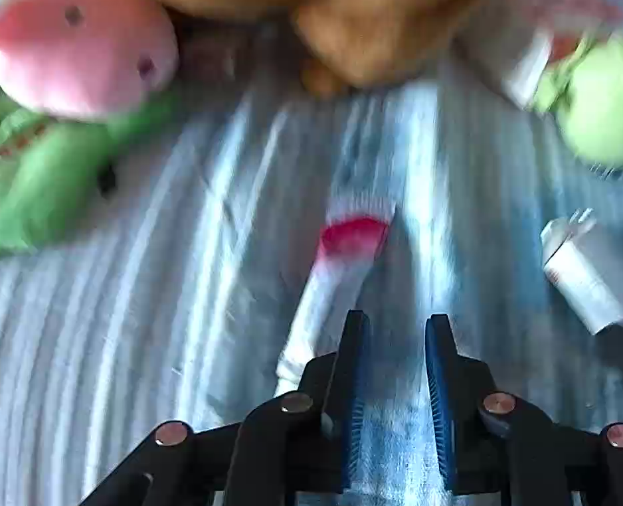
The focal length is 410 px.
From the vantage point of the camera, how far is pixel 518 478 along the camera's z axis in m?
0.06

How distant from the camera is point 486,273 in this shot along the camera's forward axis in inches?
5.93

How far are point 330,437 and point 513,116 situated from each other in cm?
19.2

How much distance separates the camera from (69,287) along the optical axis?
151 millimetres

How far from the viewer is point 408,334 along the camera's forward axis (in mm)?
139

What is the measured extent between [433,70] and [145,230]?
0.572 feet

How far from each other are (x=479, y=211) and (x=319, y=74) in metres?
0.10

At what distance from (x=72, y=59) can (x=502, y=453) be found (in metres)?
0.20

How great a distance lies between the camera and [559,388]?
127 millimetres

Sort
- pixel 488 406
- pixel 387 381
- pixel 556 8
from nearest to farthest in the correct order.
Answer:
1. pixel 488 406
2. pixel 387 381
3. pixel 556 8

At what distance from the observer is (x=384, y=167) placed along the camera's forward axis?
0.17 m

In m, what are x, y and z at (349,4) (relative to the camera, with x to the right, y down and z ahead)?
(0.011, -0.091, 0.130)

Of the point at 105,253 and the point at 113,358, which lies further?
the point at 105,253

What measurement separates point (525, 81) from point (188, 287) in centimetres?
18.3

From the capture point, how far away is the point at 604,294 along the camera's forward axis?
0.12 meters

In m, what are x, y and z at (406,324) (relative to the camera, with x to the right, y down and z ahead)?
(0.033, 0.026, 0.141)

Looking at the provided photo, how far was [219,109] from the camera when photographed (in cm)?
19.5

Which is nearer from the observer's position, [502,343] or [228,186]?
[502,343]

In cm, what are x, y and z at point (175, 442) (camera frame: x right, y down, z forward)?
(-2.8, 3.7, 7.2)

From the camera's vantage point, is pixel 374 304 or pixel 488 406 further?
pixel 374 304

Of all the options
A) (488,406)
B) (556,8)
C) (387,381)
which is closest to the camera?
(488,406)

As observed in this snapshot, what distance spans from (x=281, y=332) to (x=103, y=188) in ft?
0.36

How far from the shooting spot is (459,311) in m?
0.14
